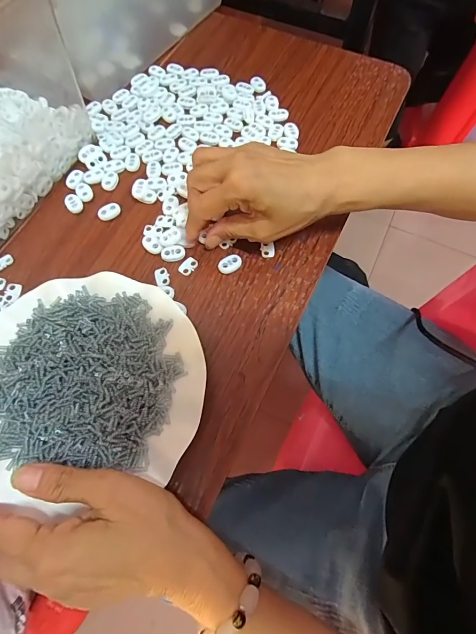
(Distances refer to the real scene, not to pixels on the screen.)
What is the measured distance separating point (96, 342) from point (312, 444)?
328mm

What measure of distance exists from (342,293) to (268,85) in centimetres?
26.7

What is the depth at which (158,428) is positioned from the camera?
0.27 meters

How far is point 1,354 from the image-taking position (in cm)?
29.1

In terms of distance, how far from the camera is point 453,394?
0.40 meters

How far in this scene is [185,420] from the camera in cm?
26.6

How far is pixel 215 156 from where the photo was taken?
30.0 cm

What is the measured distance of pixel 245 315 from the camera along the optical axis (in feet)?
1.04

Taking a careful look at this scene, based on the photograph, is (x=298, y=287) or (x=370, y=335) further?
(x=370, y=335)

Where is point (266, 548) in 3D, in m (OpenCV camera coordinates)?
(0.029, 0.231, 0.358)

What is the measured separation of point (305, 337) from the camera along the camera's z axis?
18.54 inches

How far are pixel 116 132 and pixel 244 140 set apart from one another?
0.14 meters

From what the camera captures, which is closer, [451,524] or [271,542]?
[451,524]

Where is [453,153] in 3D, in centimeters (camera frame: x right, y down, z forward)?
(18.1, -13.8, 29.7)

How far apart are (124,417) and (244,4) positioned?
2.029 feet

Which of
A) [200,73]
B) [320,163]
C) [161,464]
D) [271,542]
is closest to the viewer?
[161,464]

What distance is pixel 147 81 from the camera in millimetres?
417

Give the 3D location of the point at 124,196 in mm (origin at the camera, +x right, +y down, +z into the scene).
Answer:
(-117, -125, 366)

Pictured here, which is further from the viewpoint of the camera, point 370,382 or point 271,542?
point 370,382

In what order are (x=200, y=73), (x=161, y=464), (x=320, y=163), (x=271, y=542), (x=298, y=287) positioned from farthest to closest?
1. (x=200, y=73)
2. (x=271, y=542)
3. (x=298, y=287)
4. (x=320, y=163)
5. (x=161, y=464)

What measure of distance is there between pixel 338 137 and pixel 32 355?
375 millimetres

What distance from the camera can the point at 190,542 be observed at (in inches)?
8.42

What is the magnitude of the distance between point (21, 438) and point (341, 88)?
1.589 feet
